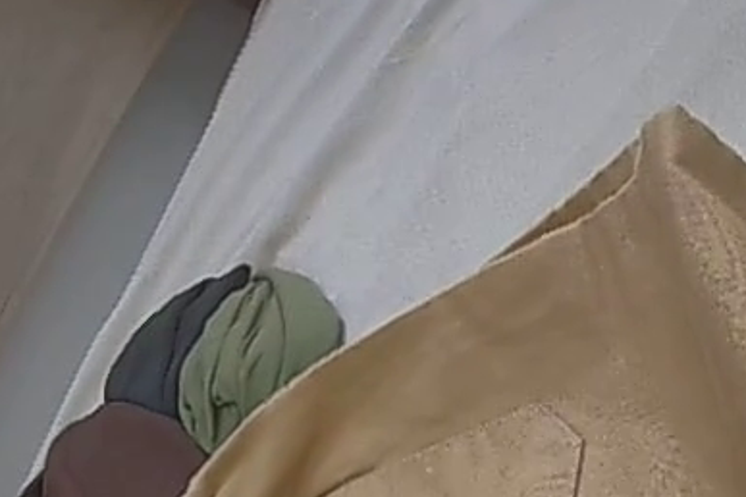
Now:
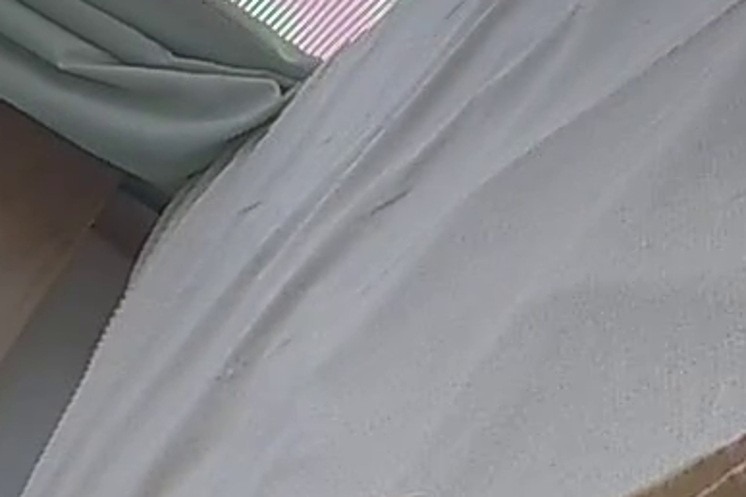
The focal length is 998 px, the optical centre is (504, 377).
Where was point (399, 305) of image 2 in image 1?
out of view
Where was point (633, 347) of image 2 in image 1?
out of view
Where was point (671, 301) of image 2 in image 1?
out of view
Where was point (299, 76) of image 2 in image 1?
out of view
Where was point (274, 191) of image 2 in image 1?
out of view
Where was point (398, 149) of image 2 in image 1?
out of view
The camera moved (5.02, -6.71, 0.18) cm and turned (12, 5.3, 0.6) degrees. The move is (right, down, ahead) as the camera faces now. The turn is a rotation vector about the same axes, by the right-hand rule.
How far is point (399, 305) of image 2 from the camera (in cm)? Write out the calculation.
In image 1: out of view, so can't triangulate
Estimated depth ≈ 53.0 cm
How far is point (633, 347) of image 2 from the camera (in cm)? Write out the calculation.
In image 1: out of view, so can't triangulate
Estimated depth ≈ 34.5 cm
